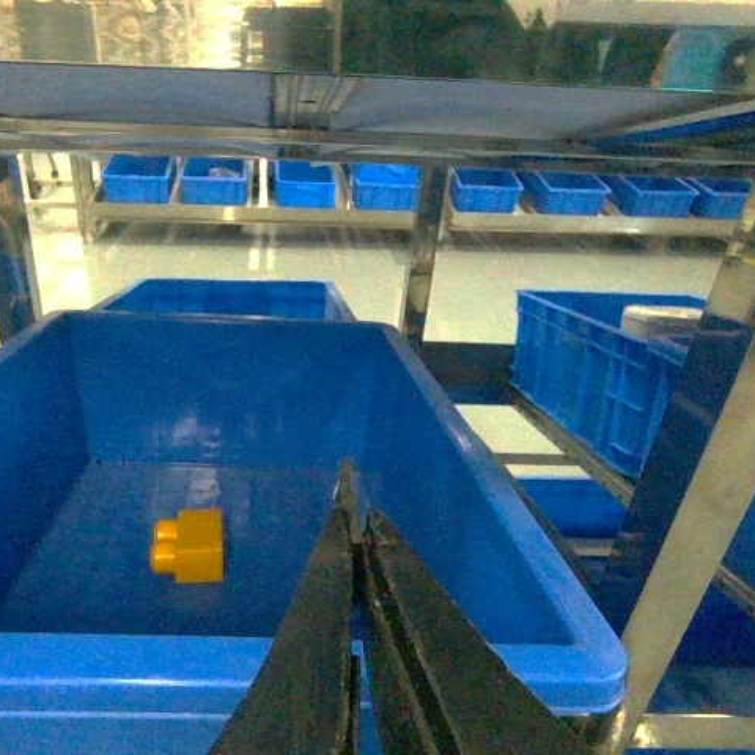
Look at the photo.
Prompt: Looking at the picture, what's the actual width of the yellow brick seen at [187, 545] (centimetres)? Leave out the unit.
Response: 6.0

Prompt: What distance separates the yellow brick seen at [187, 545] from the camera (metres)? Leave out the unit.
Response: 0.513

